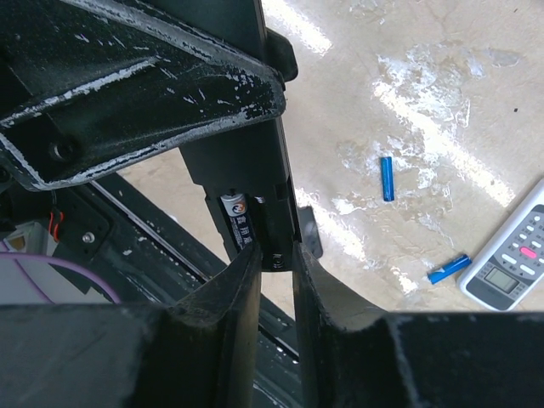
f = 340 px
remaining fingertip advance to the blue battery at x=461, y=263? Report lengths in inches. Leave out the unit.
3.3
Work out how far left or right the remote control is from the claw. Report lengths in inches.
right 8.4
Compute the depth of the remote control in camera coordinates. Report lengths in inches. Leave out the unit.
12.1
Would you need to slide right to line up with the blue battery at x=461, y=263? Answer yes or no.
Yes
